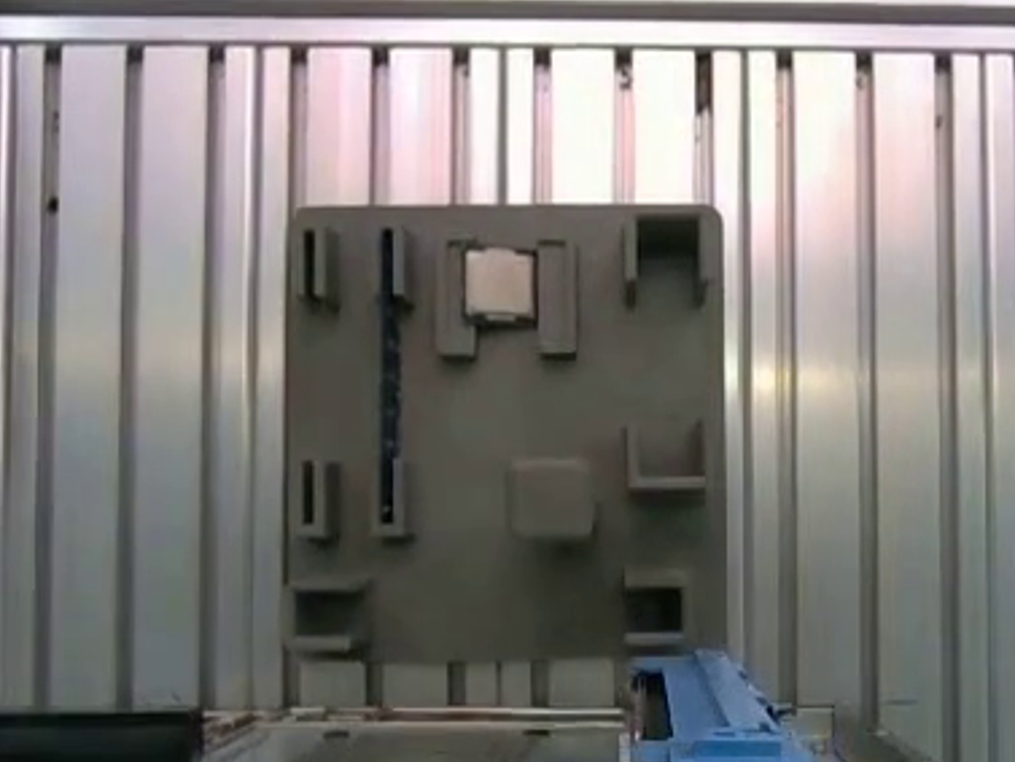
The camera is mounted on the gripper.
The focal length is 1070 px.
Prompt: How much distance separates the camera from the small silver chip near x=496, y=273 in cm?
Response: I'd estimate 50.3 centimeters.

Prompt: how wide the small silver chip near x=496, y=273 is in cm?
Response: Maybe 3.1 centimeters.

